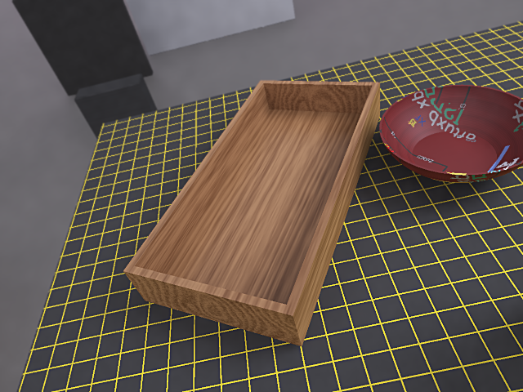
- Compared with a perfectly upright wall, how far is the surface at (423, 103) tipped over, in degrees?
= 35
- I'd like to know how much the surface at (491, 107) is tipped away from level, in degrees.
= 51
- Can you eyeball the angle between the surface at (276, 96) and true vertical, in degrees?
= 0
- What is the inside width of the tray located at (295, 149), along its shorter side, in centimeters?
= 8.6
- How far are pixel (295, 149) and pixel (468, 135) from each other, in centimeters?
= 11.6
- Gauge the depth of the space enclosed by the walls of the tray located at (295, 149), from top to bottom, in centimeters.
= 2.4
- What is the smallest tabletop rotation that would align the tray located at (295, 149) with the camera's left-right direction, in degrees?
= 68
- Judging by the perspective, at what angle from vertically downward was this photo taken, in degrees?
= 47
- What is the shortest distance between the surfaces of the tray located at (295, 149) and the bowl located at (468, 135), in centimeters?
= 0.9
